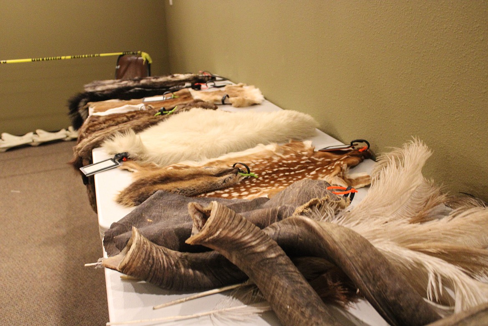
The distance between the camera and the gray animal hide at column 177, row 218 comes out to 1.08 m.
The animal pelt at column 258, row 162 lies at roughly 1.44 m from the camera.
